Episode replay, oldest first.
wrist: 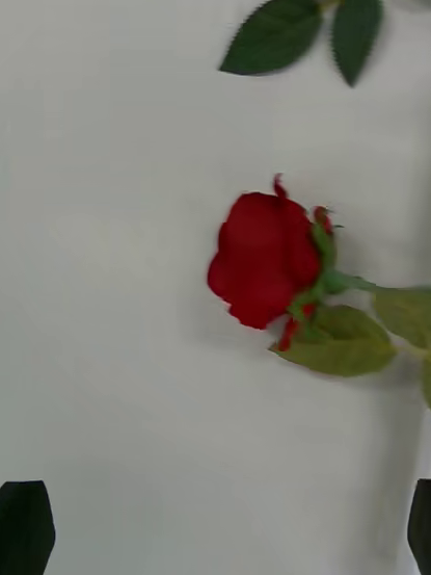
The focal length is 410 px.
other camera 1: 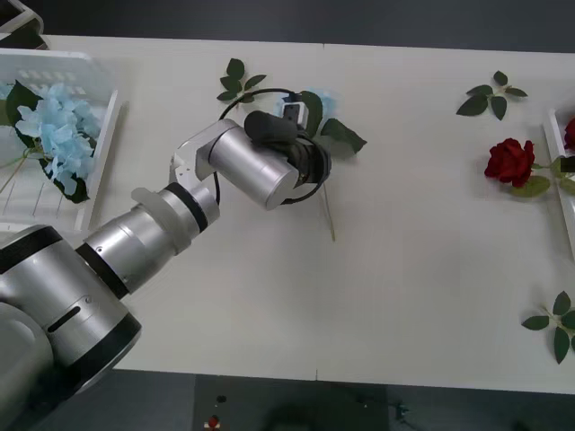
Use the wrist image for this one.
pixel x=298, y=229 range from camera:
232 mm
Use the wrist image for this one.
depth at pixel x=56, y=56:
350 mm
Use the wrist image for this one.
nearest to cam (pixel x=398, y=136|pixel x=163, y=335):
Pixel x=398, y=136
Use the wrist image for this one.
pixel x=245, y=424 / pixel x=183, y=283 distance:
108 mm
